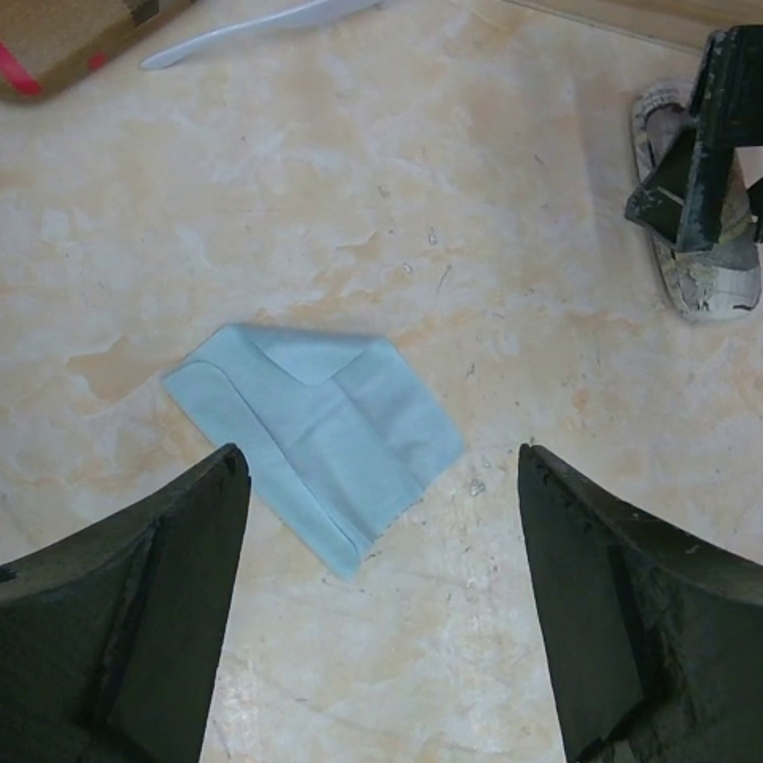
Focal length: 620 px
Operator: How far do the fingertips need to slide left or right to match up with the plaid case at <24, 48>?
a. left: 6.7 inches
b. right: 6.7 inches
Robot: a
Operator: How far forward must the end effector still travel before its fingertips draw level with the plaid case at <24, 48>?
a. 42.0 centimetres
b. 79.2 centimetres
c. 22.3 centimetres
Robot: c
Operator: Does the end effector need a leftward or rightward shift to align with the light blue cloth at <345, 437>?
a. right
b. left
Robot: b
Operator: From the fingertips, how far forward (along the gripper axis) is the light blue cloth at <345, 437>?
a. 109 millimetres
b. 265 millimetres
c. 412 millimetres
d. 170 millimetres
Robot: a
